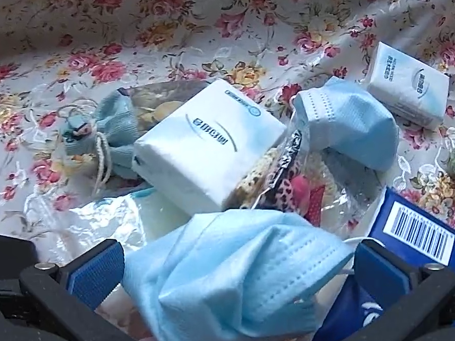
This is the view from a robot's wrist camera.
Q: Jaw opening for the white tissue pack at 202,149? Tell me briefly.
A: The white tissue pack at 202,149: about 5.0 cm.
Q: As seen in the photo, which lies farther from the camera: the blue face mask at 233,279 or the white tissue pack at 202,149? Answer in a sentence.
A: The white tissue pack is the more distant one.
